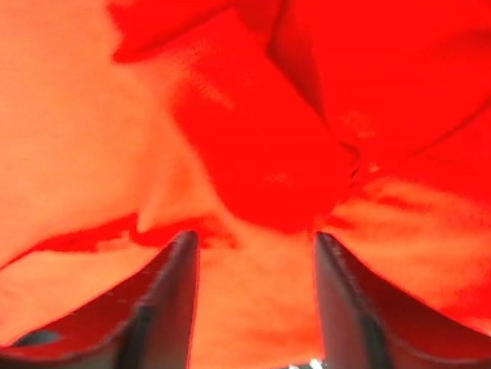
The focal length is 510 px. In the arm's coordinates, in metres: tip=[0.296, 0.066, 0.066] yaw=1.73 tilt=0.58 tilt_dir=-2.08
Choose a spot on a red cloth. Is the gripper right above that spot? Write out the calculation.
Red cloth: pixel (402, 58)
Going straight down, the gripper lands at: (312, 174)
Gap right in the image ~ 0.027 m
Gap up in the image ~ 0.045 m
Image right, in the arm's axes = (cos(yaw), sin(yaw)) = (cos(1.73), sin(1.73)) = (-0.159, 0.987)
Image up, in the arm's axes = (-sin(yaw), cos(yaw)) = (-0.987, -0.159)
Move = gap right * image right + gap up * image up = 0.027 * (-0.159, 0.987) + 0.045 * (-0.987, -0.159) = (-0.049, 0.019) m
Goal = tip + move = (0.296, 0.066) + (-0.049, 0.019) = (0.247, 0.085) m
Length of the move = sqrt((-0.049)**2 + 0.019**2) = 0.053 m
Lined up (within 0.02 m)? 0.053 >= 0.02, so no
